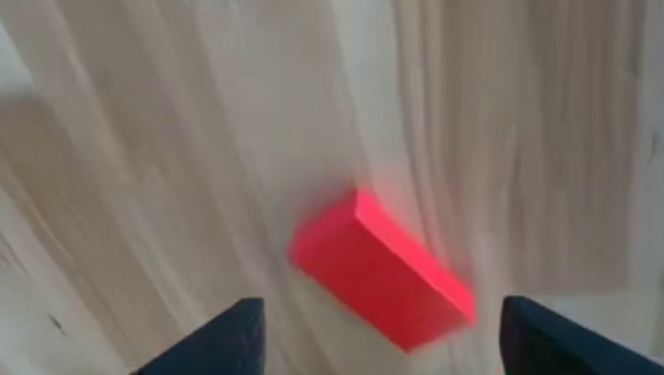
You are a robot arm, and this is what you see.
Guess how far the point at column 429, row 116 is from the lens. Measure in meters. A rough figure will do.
0.17 m
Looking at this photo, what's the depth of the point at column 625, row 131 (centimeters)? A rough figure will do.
17 cm
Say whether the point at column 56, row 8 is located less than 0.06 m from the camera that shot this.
no
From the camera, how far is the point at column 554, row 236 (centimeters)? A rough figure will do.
19 cm
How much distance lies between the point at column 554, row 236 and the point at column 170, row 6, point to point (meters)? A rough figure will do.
0.14 m
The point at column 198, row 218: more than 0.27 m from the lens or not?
no
